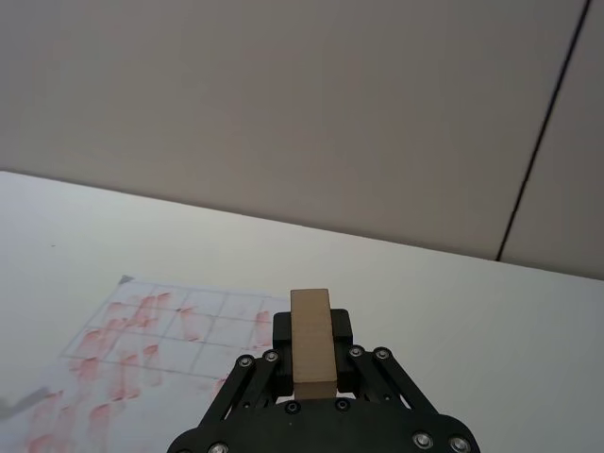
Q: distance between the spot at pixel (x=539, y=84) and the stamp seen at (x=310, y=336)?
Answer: Looks like 321 mm.
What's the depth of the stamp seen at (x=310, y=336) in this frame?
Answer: Close to 154 mm.
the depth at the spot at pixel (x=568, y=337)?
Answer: It's 344 mm away.
